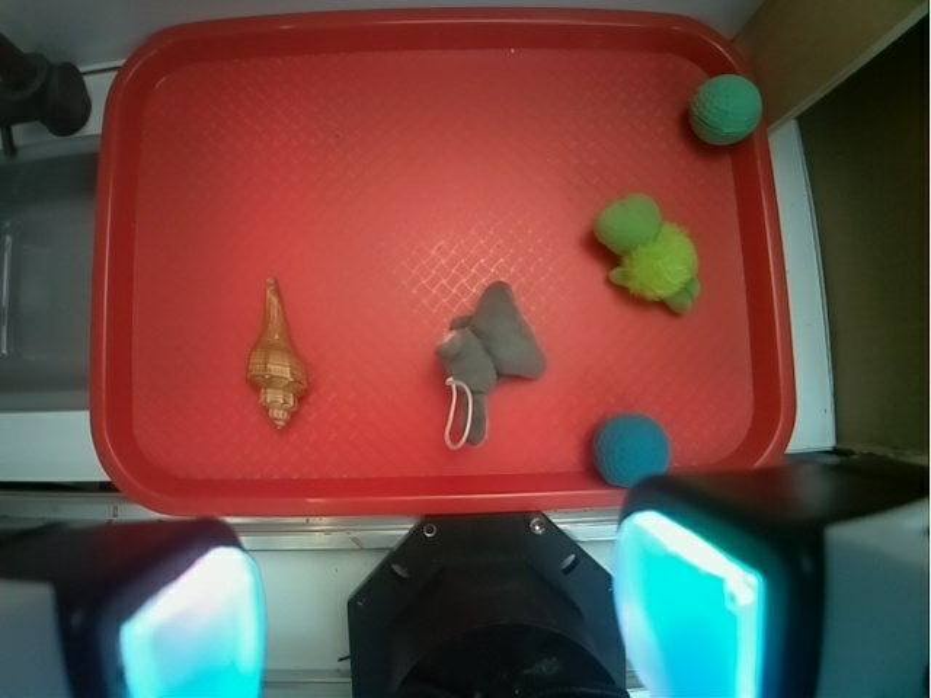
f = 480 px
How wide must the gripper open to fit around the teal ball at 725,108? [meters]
~0.043 meters
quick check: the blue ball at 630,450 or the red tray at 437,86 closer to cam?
The blue ball
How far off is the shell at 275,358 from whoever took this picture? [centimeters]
~26.9 centimeters
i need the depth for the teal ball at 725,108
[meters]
~0.279 meters
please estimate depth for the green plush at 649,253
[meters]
~0.271 meters
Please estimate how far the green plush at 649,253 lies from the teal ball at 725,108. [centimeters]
~10.8 centimeters
